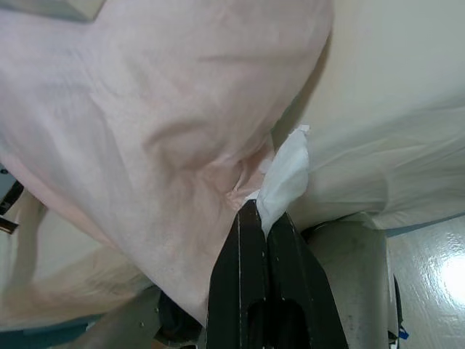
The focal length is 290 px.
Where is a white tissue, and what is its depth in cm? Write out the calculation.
Location: (286, 178)
Edges: (267, 170), (305, 191)
Apparent size = √((305 - 267)² + (191 - 170)²) = 43 px
Real size ≈ 1.3 cm
Distance from the camera = focal length · real size / apparent size = 290 · 1.3 / 43 = 8.8 cm
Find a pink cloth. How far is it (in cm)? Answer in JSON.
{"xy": [131, 132], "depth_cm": 13.9}
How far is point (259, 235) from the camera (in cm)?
8.1
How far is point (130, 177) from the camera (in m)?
0.133
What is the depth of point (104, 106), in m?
0.149
